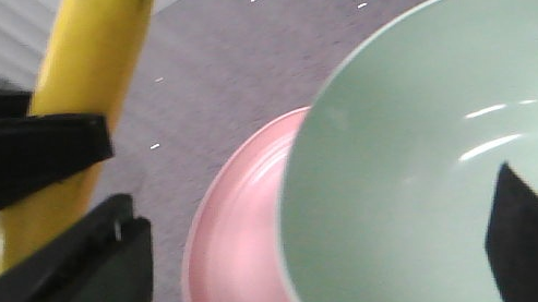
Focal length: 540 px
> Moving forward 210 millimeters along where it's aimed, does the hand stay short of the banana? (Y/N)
N.
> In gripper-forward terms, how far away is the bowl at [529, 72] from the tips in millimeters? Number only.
187
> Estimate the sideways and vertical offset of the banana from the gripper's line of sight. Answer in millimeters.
left 82 / up 19
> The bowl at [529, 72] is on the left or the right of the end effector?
right
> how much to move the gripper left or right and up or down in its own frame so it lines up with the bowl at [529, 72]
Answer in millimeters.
right 121 / down 30
